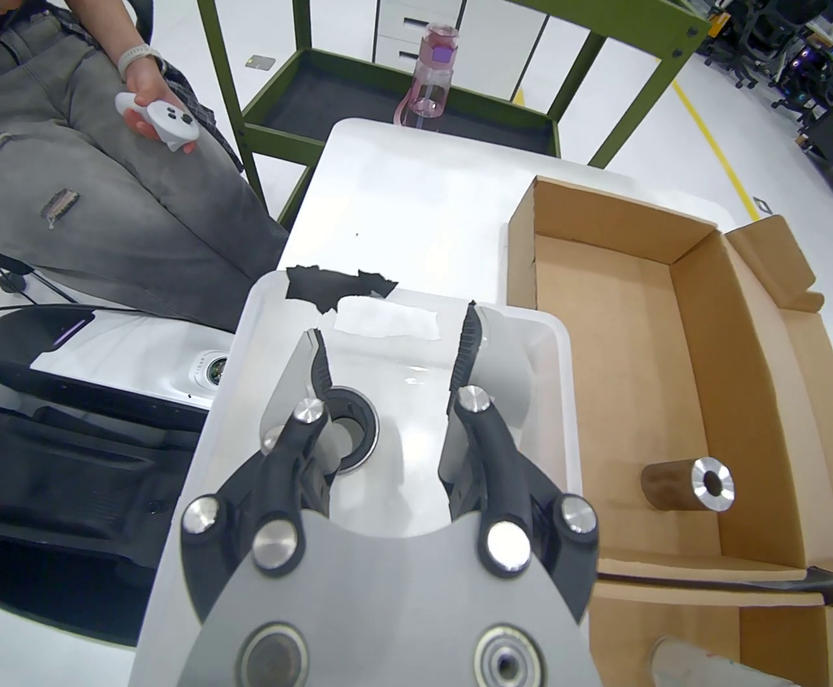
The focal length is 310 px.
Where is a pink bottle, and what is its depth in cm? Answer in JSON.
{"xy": [427, 85], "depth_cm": 59.3}
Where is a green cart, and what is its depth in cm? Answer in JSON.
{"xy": [356, 94], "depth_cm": 75.5}
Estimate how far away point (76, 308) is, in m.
0.505
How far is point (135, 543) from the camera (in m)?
0.461
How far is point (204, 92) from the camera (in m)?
1.342
